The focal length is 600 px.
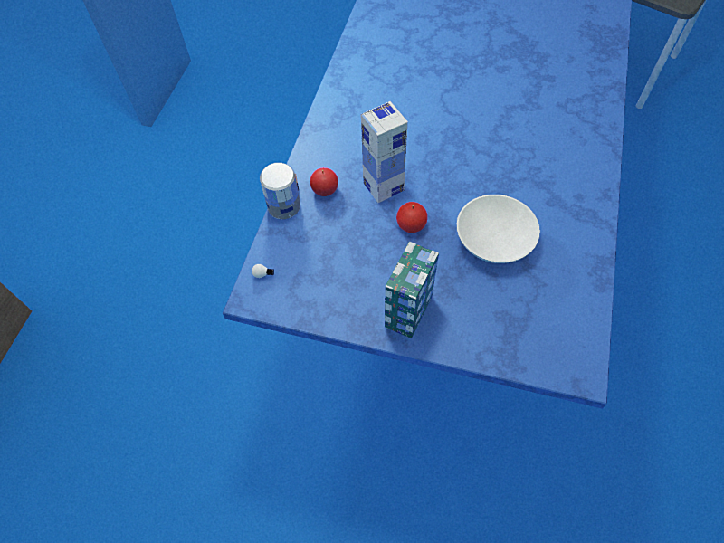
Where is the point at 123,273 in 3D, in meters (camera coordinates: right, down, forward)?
(-0.869, 0.008, 2.174)

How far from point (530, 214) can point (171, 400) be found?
129.2 centimetres

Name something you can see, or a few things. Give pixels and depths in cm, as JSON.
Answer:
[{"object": "can", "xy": [281, 190], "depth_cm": 123.2}, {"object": "bowl", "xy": [498, 228], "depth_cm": 129.0}, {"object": "bulb", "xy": [261, 271], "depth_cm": 122.7}, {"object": "box", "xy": [410, 289], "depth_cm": 103.5}]

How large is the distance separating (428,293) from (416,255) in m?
0.11

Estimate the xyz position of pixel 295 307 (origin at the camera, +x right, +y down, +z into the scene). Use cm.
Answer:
(-13.5, 7.2, 121.0)

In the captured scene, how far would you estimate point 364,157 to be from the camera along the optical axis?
128.3 cm

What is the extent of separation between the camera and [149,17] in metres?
2.36

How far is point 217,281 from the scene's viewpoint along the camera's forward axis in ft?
7.04

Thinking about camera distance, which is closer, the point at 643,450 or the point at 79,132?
the point at 643,450

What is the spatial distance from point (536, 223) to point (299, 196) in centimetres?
50.9

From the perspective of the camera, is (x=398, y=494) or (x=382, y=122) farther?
(x=398, y=494)

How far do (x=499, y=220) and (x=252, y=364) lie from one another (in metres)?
1.04

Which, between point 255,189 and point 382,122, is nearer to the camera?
point 382,122

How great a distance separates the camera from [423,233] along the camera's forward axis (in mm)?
1294

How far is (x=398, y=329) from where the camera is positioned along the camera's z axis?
3.809 feet

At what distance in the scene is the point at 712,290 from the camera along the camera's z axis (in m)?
2.08

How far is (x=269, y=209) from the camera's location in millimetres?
1308

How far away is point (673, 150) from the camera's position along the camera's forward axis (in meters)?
2.40
